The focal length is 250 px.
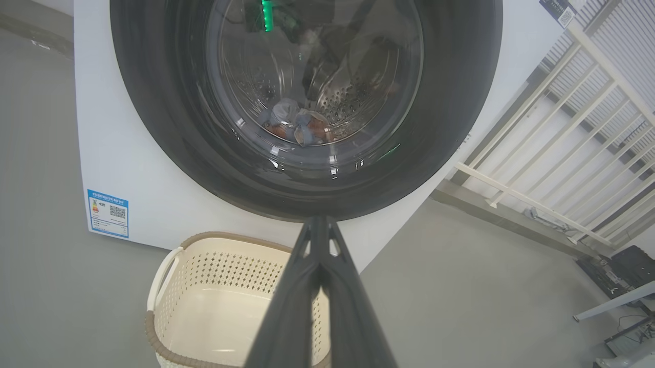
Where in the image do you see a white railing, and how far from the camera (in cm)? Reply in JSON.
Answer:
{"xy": [542, 153], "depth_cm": 120.0}

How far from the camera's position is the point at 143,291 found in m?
0.439

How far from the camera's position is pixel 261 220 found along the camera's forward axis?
0.470 metres

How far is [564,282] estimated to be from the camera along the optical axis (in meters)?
1.185

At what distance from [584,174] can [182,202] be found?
71.14 inches

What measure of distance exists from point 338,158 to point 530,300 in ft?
3.539

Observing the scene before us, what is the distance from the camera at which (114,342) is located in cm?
36.5

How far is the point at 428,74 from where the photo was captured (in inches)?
13.16

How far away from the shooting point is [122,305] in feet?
1.337

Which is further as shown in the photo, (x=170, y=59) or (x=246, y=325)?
(x=246, y=325)

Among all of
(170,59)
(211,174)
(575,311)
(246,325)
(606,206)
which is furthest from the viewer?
(606,206)

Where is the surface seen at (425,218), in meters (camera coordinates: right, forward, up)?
(0.453, 1.146, -0.184)

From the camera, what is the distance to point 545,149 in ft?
3.889

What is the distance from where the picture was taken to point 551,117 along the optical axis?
44.08 inches

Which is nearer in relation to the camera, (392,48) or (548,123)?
(392,48)

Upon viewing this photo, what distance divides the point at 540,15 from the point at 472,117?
0.151 metres

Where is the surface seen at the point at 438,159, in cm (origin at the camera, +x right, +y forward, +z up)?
(17.1, 38.3, 2.9)

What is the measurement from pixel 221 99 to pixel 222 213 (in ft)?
0.681
